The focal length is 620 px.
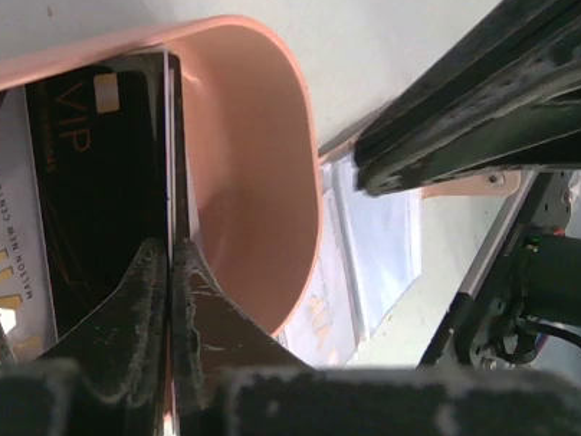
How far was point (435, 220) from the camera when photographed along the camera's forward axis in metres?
0.39

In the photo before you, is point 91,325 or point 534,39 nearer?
point 91,325

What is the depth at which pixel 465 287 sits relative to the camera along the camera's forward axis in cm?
44.3

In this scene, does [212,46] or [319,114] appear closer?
[212,46]

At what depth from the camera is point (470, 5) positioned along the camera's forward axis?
387 mm

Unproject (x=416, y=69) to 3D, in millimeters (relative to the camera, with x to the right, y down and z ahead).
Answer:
(65, -80, 343)

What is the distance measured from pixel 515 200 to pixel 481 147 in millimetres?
372

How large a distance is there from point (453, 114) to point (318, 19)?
164 mm

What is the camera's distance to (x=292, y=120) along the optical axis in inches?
7.81

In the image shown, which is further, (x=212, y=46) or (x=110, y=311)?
(x=212, y=46)

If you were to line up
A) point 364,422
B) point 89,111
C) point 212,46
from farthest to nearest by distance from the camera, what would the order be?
point 212,46 → point 89,111 → point 364,422

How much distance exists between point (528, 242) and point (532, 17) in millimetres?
399

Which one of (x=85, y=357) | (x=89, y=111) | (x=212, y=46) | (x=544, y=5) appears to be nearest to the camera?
(x=85, y=357)

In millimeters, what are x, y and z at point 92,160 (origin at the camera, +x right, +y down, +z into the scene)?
(-54, -16, 162)

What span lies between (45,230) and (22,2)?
6.4cm

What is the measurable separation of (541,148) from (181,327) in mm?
90

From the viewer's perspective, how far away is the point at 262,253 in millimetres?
221

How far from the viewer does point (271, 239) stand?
219mm

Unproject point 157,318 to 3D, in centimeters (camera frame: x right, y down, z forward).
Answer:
(-2.1, 1.6, 9.5)

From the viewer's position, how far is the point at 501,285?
0.46 meters

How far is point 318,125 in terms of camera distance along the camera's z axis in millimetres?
280

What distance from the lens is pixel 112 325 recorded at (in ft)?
0.29
